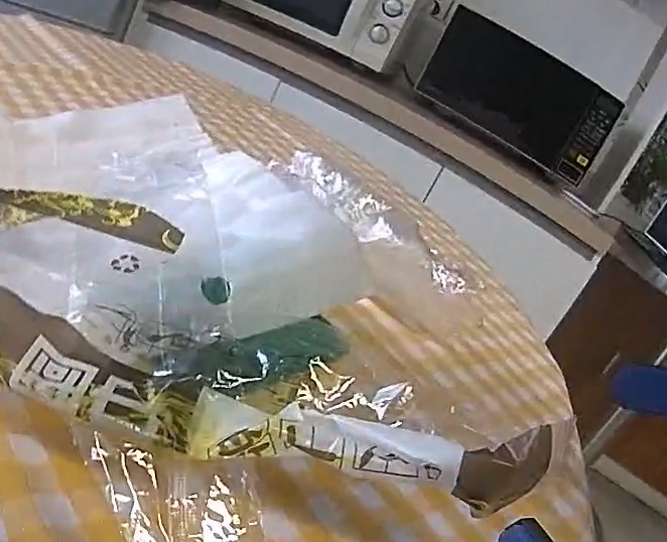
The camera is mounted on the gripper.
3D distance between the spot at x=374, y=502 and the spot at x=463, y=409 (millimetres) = 107
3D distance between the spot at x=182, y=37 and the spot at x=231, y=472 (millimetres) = 1351
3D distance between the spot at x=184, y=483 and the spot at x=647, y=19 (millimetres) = 1892
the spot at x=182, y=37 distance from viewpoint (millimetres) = 1352
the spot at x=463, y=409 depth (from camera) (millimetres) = 305
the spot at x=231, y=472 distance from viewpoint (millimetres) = 190
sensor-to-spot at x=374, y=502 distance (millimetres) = 212
